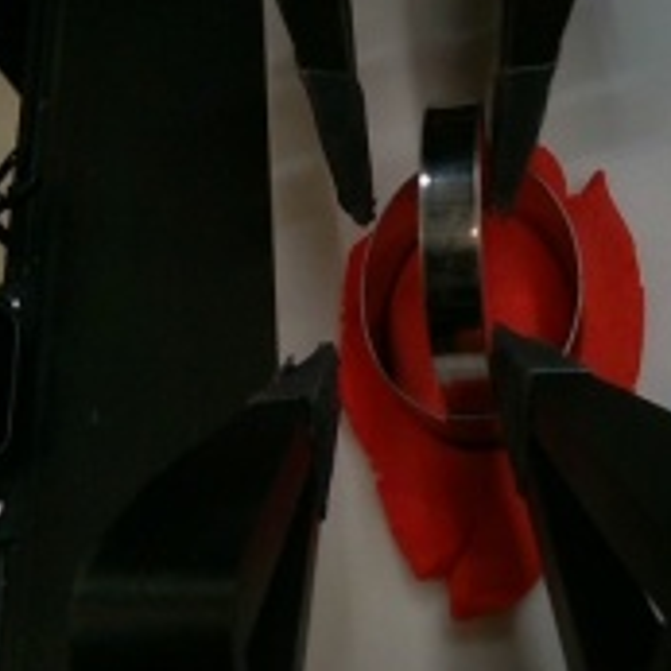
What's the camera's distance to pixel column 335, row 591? 170 millimetres
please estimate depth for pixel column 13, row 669 199 millimetres
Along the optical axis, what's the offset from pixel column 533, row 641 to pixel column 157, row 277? 65 millimetres
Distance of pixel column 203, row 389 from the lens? 200 millimetres
